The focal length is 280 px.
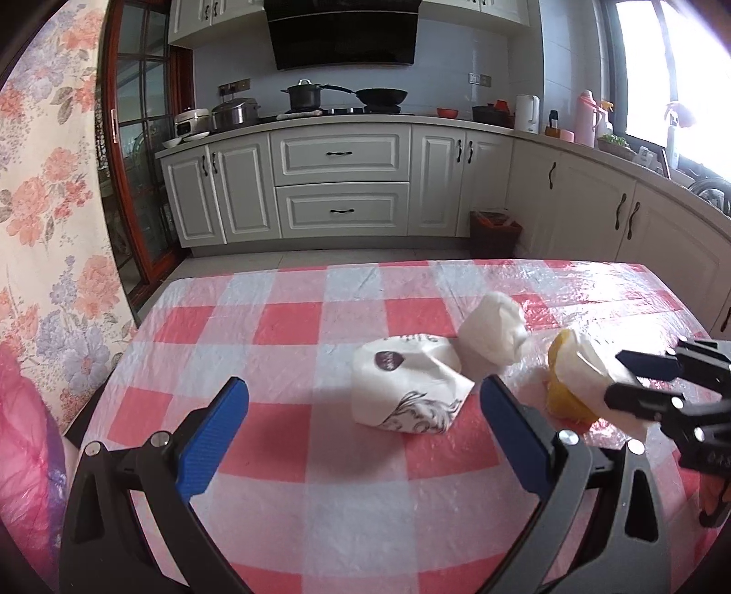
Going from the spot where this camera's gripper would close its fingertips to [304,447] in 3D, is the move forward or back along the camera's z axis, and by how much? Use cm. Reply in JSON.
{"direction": "forward", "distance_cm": 2.1}

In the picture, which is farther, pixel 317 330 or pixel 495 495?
pixel 317 330

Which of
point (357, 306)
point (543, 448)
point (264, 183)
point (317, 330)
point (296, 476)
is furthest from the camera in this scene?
point (264, 183)

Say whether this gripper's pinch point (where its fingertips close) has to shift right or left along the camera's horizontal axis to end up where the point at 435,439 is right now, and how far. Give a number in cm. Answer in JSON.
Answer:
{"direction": "right", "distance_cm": 4.4}

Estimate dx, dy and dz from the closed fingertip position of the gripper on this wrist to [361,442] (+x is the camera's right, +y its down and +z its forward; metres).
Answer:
(-0.002, 0.050, 0.023)

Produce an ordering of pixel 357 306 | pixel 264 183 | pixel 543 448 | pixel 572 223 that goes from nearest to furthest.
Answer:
1. pixel 543 448
2. pixel 357 306
3. pixel 572 223
4. pixel 264 183

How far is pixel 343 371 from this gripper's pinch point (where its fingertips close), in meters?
0.072

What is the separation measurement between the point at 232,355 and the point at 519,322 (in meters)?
0.217

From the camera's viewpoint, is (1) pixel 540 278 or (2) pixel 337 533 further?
(1) pixel 540 278

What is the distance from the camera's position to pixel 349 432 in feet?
0.524

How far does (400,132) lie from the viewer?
1243 millimetres

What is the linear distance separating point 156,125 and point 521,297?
7.474 ft

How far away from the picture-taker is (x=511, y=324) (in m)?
0.168

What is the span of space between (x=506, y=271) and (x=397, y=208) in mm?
1271

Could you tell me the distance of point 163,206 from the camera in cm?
154.7

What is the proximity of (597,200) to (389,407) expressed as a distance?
107.9cm

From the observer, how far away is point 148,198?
55.45 inches

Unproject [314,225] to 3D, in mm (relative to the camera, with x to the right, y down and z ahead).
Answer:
(-284, -428, 1546)

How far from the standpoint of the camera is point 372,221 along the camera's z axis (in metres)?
1.531

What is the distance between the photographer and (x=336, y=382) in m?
0.190

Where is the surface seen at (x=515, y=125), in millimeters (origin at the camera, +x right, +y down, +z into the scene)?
(863, -1000, 1207)

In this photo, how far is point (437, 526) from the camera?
10.9 centimetres

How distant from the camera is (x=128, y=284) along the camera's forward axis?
1418 mm

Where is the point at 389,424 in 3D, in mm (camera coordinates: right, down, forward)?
(13, 62, 133)

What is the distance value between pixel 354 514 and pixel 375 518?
0.011 meters

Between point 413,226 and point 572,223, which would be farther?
point 413,226

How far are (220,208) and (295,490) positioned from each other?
1.702 m
